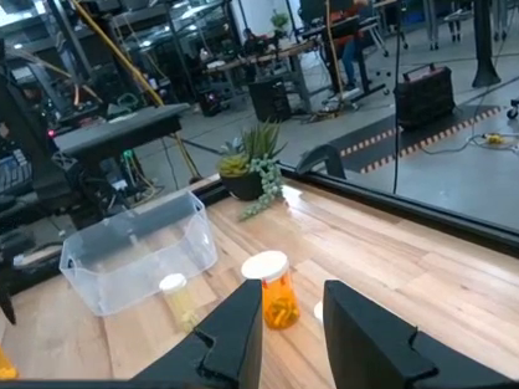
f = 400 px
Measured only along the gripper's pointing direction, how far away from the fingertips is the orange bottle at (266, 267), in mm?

~251 millimetres

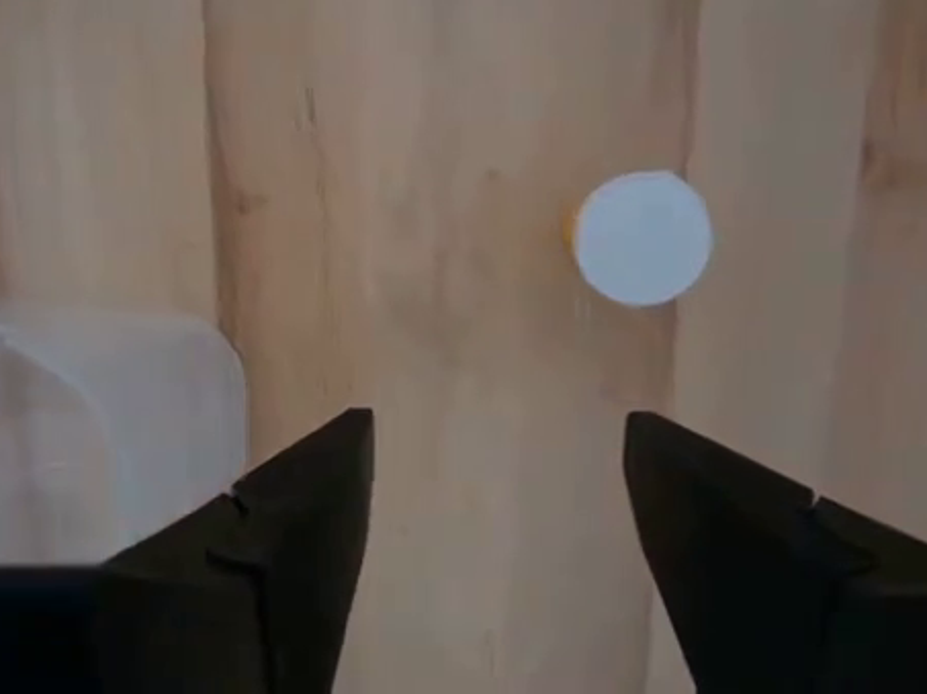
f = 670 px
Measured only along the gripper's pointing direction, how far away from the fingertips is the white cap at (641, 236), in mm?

~33 millimetres

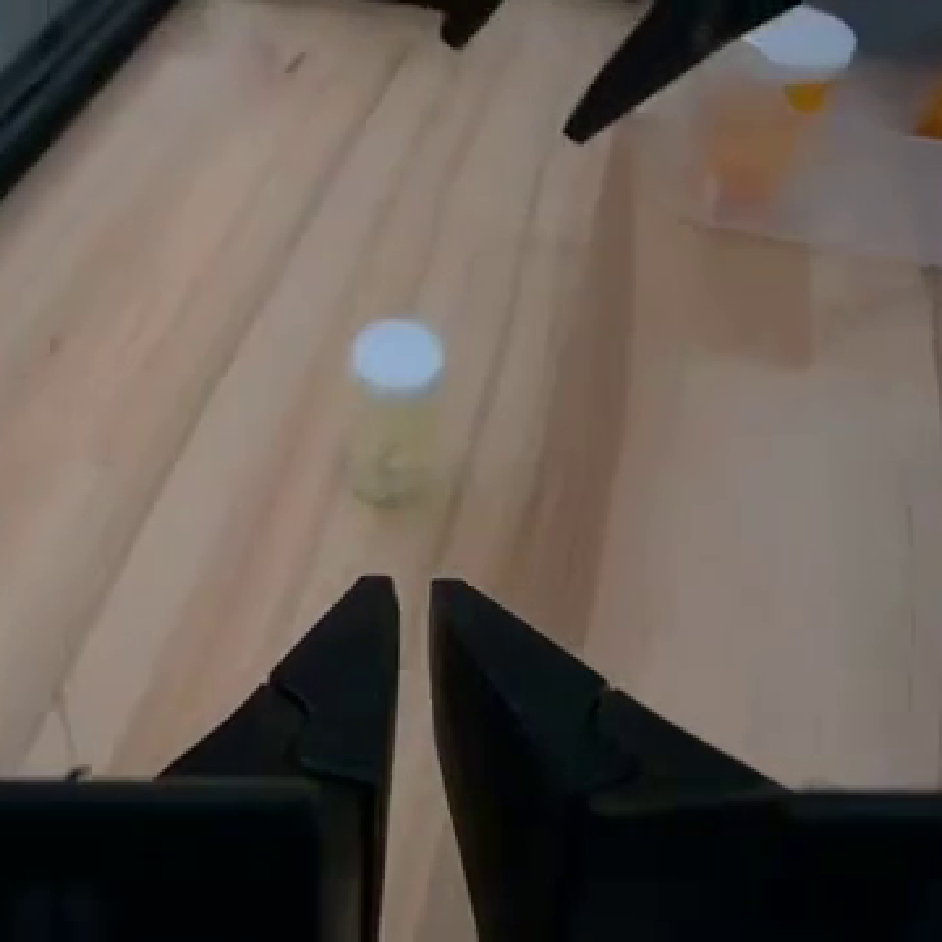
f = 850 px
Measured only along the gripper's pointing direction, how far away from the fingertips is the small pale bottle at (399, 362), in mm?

~140 millimetres

